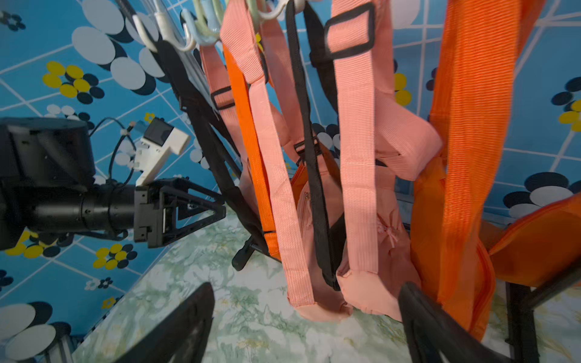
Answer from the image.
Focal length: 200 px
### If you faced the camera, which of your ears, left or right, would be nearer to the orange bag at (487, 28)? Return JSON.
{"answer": "left"}

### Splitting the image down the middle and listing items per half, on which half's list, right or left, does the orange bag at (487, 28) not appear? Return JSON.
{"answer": "left"}

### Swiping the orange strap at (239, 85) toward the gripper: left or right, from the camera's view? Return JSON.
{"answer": "right"}

